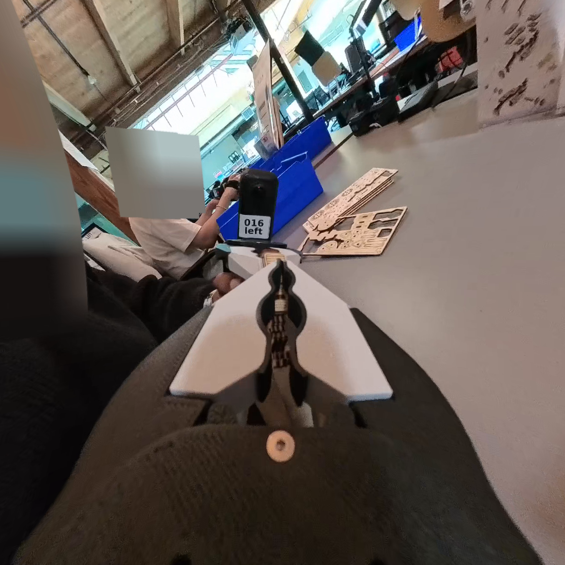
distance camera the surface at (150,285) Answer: 43.1 centimetres
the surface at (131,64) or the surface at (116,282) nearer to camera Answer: The surface at (116,282)
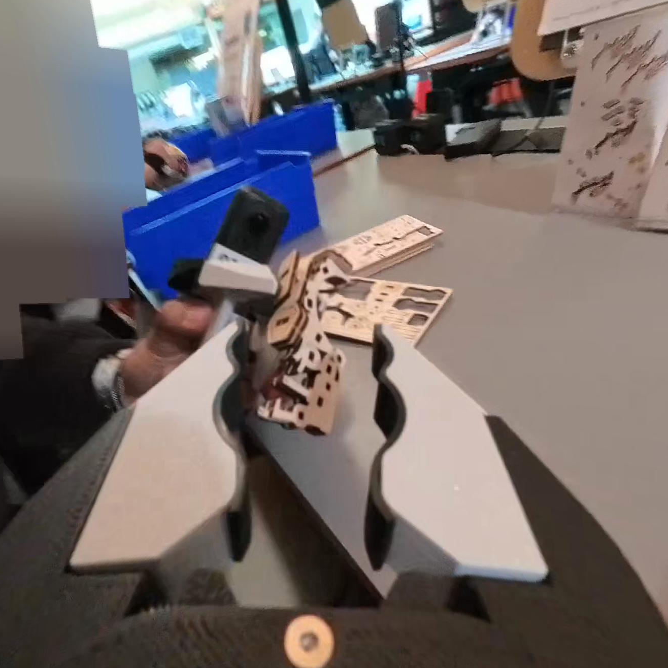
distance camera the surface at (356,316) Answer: 39.3 centimetres
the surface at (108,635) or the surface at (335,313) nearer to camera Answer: The surface at (108,635)
